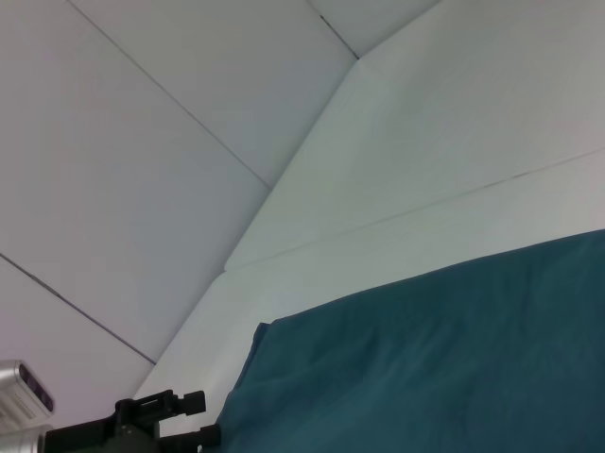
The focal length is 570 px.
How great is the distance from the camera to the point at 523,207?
0.464 meters

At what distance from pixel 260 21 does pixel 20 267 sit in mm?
663

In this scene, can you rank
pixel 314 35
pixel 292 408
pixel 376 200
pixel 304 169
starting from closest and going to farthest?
pixel 292 408 < pixel 376 200 < pixel 304 169 < pixel 314 35

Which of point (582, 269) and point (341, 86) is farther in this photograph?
point (341, 86)

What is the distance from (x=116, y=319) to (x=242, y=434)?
444mm

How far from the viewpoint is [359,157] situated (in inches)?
33.33

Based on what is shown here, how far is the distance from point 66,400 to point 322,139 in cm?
60.7

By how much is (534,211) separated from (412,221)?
0.155 metres

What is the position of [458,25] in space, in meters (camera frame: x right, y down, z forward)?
(0.238, -0.324, 0.920)

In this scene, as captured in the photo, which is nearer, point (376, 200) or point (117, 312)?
point (376, 200)

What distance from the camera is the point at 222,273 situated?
3.316 ft

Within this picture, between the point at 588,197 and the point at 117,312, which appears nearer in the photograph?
the point at 588,197

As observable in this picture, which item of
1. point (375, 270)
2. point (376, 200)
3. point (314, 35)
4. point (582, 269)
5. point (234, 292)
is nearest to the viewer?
point (582, 269)

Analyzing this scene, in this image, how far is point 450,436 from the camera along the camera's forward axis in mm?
353

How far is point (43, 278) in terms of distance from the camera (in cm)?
85.7

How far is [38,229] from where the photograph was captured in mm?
869

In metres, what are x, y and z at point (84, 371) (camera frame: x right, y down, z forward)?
(-0.332, 0.212, 0.858)

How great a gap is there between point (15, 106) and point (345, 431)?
744mm

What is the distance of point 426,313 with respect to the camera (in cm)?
45.7

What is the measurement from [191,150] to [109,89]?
0.168 metres

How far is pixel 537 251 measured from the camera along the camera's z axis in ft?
1.355

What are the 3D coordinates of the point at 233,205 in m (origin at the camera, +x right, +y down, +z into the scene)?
(-0.137, -0.044, 1.055)

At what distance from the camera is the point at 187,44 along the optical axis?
1.073 m
